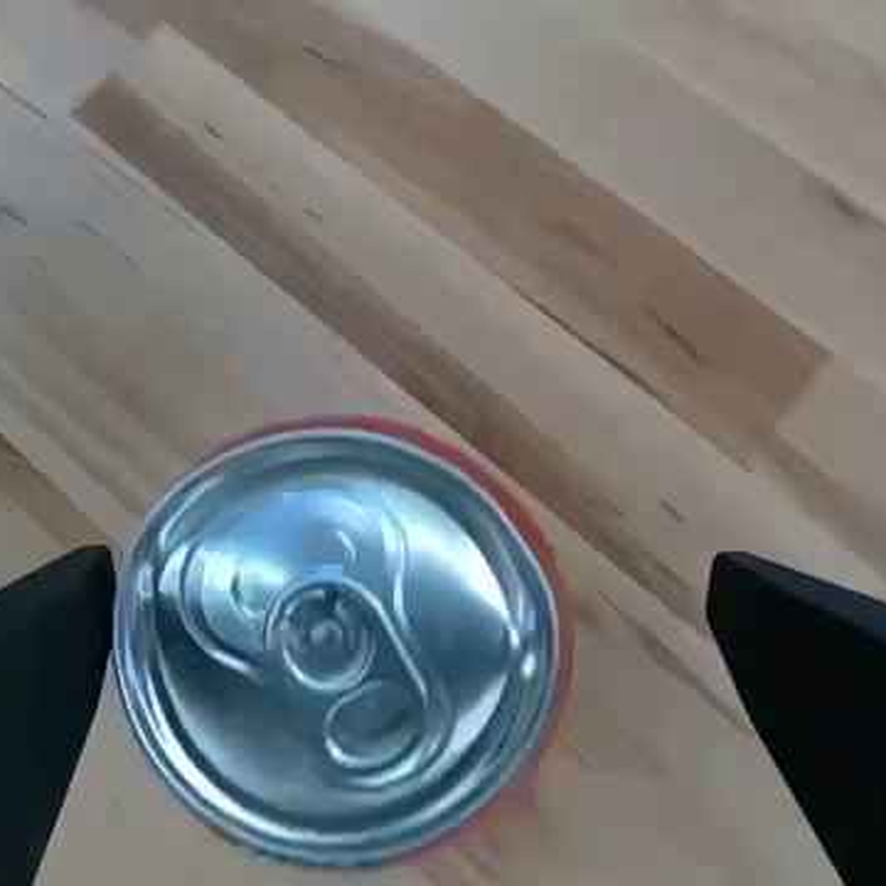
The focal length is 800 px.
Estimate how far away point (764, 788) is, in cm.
20.5
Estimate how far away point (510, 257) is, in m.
0.240
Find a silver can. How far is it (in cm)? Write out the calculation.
Position in the image: (345, 663)
Edge pixels: (217, 457), (461, 823)
Size in the image = sqrt((461 - 217)^2 + (823 - 457)^2) = 440 px
Physical size: about 5.7 cm
Depth = focal length * physical size / size in the image = 800 * 5.7 / 440 = 10.4 cm
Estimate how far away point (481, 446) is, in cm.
22.9
